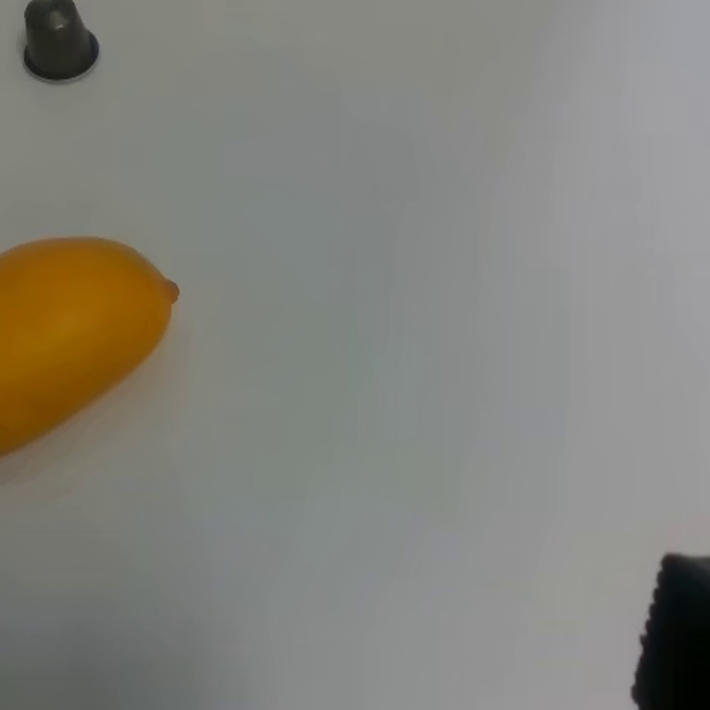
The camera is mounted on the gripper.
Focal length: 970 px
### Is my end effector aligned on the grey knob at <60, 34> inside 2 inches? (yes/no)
No.

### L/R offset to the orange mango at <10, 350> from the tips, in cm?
Something like 7.7 centimetres to the left.

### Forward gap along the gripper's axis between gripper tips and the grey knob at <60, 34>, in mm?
It's 370 millimetres.

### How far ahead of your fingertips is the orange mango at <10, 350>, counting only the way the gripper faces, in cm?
Approximately 22.0 centimetres.

